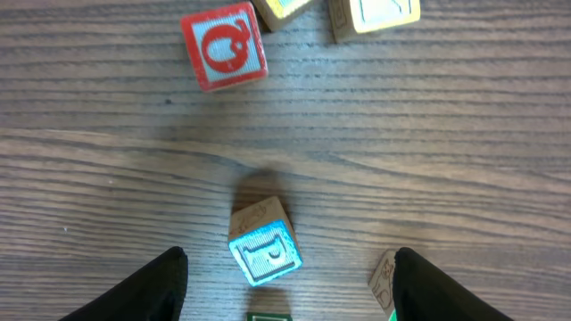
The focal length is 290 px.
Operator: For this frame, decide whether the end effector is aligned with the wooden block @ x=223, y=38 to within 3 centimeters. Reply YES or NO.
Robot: NO
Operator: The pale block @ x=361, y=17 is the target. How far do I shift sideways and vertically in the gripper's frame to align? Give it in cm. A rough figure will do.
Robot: right by 3 centimeters / up by 7 centimeters
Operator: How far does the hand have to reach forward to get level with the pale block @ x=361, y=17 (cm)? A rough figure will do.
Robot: 6 centimeters
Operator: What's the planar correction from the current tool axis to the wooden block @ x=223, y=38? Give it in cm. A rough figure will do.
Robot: left by 2 centimeters / up by 7 centimeters
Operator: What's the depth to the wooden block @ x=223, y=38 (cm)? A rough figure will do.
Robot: 12 centimeters
